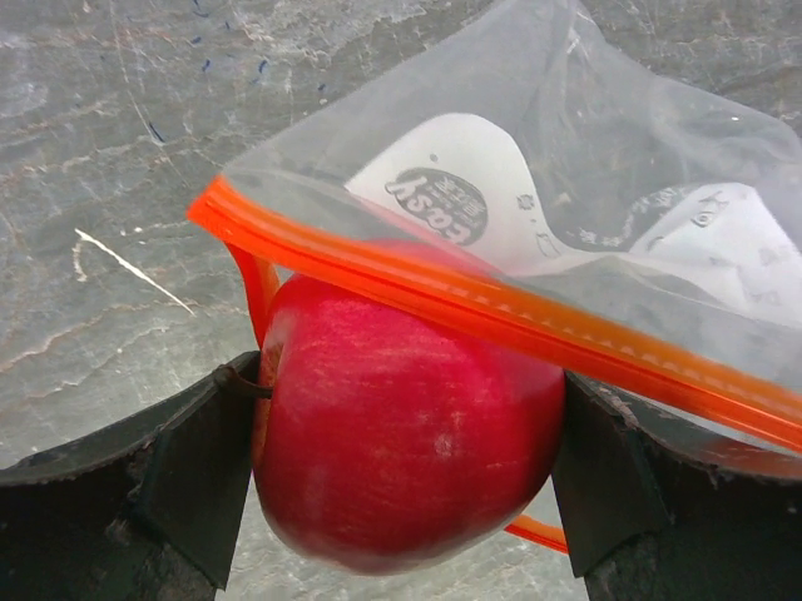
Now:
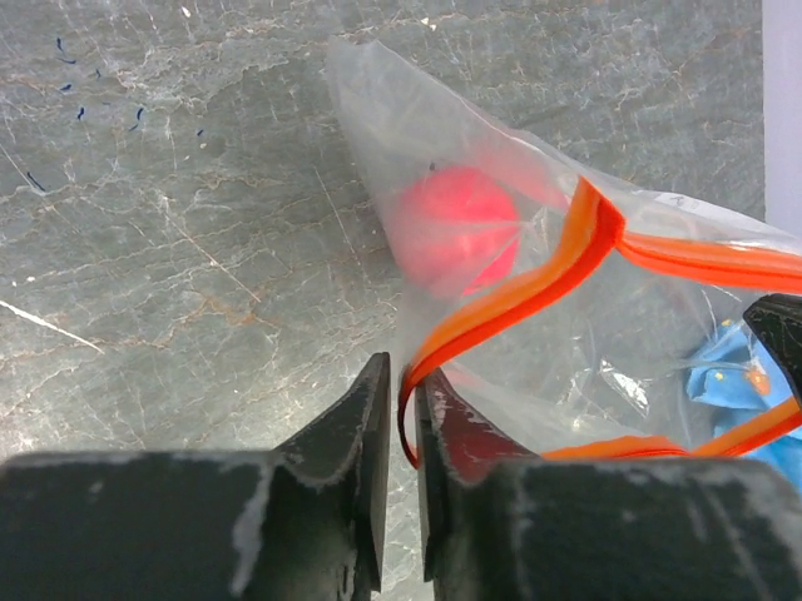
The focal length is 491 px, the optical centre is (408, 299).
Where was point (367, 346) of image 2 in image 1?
hidden
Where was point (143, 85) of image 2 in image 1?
[269, 38]
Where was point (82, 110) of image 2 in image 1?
[207, 62]
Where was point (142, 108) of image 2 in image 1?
[265, 60]
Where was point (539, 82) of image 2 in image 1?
[754, 35]
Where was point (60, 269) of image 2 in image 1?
[166, 222]
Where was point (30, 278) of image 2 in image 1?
[138, 229]
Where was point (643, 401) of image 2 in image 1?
out of view
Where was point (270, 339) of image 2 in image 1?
hidden
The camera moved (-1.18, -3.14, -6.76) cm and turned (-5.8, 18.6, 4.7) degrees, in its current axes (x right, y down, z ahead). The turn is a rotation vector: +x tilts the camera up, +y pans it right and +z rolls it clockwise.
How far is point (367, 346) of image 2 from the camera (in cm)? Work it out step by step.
Same point in image 1: hidden, so can't triangulate
Depth by eye ~ 34.2 cm
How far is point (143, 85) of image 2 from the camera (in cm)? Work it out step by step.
Same point in image 1: (269, 38)
Lens distortion: small
Without the rotation = (269, 38) rotated by (5.8, -18.6, -4.7) degrees = (22, -63)
Shift in y = -63 - 85 = -148 px
Pixels from centre = -63 - 299 = -362 px
Depth = (focal length * move down - pixels from centre * move ahead) / shift = (491 * (-3.14) - (-362) * (-6.76)) / (-148) = (-1541.74 - 2447.12) / (-148) = -3988.86 / (-148) = 27.0 cm
